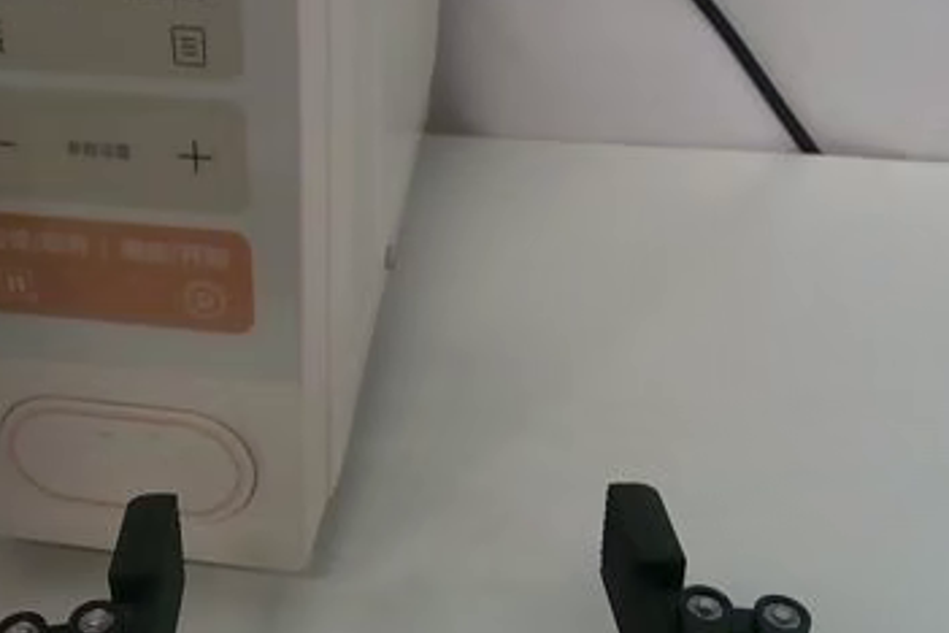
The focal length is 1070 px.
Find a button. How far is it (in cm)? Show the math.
Location: (125, 461)
Edge pixels: (0, 442), (255, 471)
Size in pixels = √((255 − 0)² + (471 − 442)²) = 257 px
Real size ≈ 5.7 cm
Depth = focal length × real size ÷ size in pixels = 1070 × 5.7 ÷ 257 = 23.7 cm
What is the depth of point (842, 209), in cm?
42.9
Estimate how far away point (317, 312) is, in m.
0.210
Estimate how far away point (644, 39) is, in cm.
46.9
